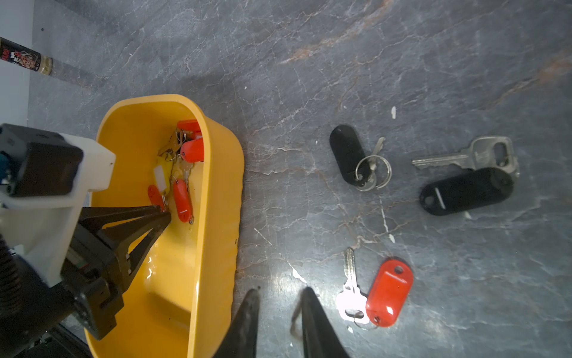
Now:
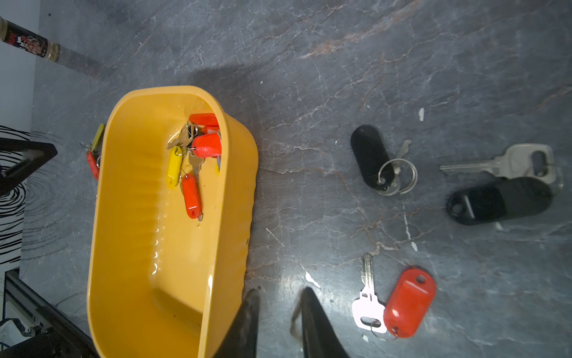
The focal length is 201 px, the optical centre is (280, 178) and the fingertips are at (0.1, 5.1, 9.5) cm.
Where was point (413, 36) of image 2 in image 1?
[383, 39]
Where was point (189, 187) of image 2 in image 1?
[180, 192]
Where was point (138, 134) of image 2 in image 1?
[129, 143]
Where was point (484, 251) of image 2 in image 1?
[455, 239]
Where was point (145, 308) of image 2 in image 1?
[140, 312]
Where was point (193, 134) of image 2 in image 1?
[182, 140]
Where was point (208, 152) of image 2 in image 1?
[196, 156]
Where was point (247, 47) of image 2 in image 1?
[231, 55]
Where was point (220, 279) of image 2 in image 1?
[207, 278]
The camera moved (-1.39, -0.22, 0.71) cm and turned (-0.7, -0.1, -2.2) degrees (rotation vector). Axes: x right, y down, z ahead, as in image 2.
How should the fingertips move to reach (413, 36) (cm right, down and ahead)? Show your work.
In image 1: (383, 39)
Lens distortion: small
With the camera's turn undone = (383, 39) rotated by (0.7, 0.1, 2.2) degrees = (390, 39)
Disparity in x = 390 - 413 = -23 px
Pixels from centre = 390 - 280 = 110 px
Depth = (focal length * move right - pixels from centre * move ahead) / disparity = (201 * (-1.39) - 110 * 0.71) / (-23) = (-279.39 - 78.1) / (-23) = -357.49 / (-23) = 15.5 cm
Right of the camera ≈ 10.3 cm
Down from the camera ≈ -10.2 cm
From the fingertips = (right, down, depth) - fingertips = (10.3, -10.2, 15.5) - (0.1, 5.1, 9.5) = (10.2, -15.3, 6.0) cm
Would closing now pinch that exact spot? no
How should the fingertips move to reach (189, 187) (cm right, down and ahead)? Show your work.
In image 1: (180, 192)
Lens distortion: small
With the camera's turn undone = (180, 192) rotated by (0.7, 0.1, 2.2) degrees = (180, 186)
Disparity in x = 180 - 189 = -9 px, too small to triangulate
Estimated depth ≈ 22.8 cm
Right of the camera = (x - centre x) * depth / focal length = (189 - 280) * 22.8 / 201 = -10.3 cm
Down from the camera = (y - centre y) * depth / focal length = (187 - 178) * 22.8 / 201 = 1.0 cm
From the fingertips = (right, down, depth) - fingertips = (-10.3, 1.0, 22.8) - (0.1, 5.1, 9.5) = (-10.4, -4.1, 13.3) cm
Would closing now pinch that exact spot? no
